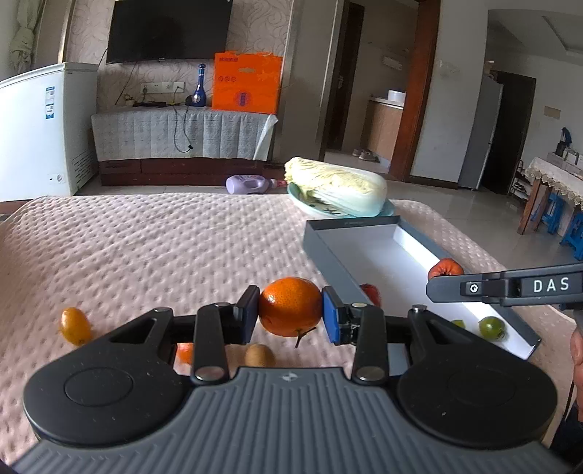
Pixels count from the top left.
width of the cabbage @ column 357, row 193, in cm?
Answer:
7.4 centimeters
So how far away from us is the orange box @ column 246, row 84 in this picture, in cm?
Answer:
147.1 centimeters
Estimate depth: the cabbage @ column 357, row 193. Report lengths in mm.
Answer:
451 millimeters
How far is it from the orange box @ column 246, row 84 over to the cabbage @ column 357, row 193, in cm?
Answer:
135.8 centimeters
